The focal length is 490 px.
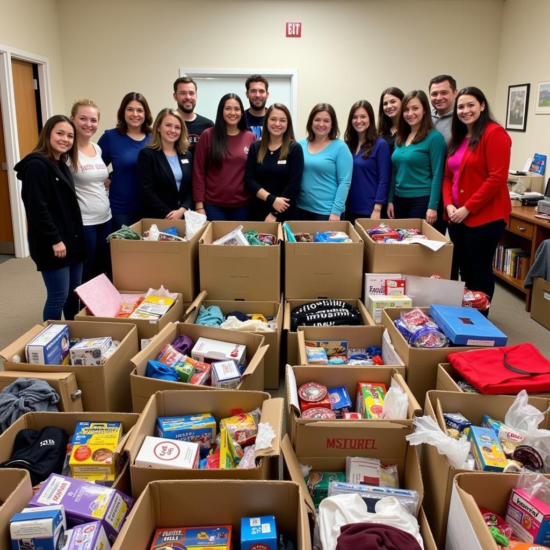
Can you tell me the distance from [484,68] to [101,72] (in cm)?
455

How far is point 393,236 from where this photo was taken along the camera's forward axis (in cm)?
280

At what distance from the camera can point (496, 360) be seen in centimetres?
190

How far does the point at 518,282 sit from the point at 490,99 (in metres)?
2.88

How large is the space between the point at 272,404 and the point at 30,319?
8.85 feet

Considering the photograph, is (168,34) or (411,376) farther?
(168,34)

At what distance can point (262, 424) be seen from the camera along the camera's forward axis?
153cm

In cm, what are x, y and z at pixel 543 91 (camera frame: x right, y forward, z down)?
(263, 483, -179)

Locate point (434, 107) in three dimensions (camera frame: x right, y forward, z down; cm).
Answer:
(108, 333, -113)

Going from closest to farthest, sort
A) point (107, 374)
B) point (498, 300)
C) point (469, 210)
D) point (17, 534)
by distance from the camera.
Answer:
point (17, 534) → point (107, 374) → point (469, 210) → point (498, 300)

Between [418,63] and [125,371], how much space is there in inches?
208

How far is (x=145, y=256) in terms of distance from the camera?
2.58 m

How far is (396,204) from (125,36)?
4165 mm

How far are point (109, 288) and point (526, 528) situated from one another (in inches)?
79.2

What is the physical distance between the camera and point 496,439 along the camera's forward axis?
5.20ft

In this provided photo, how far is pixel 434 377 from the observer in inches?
79.7

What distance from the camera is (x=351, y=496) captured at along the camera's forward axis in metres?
1.36

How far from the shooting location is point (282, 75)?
5.88 metres

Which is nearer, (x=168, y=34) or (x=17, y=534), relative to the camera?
(x=17, y=534)

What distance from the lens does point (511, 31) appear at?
555 centimetres

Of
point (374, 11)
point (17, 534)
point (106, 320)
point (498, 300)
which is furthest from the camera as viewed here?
point (374, 11)

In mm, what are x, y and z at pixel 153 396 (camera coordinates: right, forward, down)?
(-409, 1667, 411)
